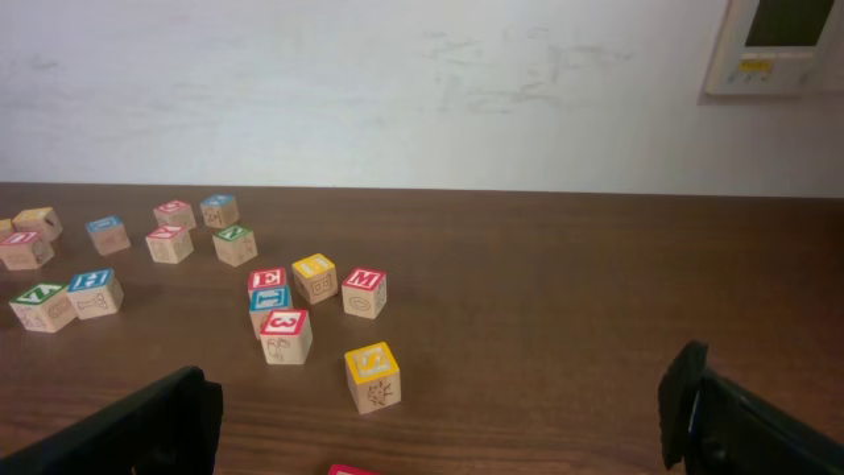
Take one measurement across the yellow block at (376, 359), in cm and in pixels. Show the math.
Physical span ≈ 2.8 cm
Endpoints: (351, 369), (391, 355)
Span in the image = √((391 − 351)² + (369 − 355)²) = 42 px
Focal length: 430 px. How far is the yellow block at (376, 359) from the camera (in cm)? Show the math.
Depth = focal length × physical span / span in the image = 430 × 2.8 / 42 = 28.7 cm
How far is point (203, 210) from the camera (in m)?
0.52
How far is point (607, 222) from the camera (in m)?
0.54
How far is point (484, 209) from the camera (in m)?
0.57
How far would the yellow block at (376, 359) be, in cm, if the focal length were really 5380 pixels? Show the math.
Depth = focal length × physical span / span in the image = 5380 × 2.8 / 42 = 358.7 cm
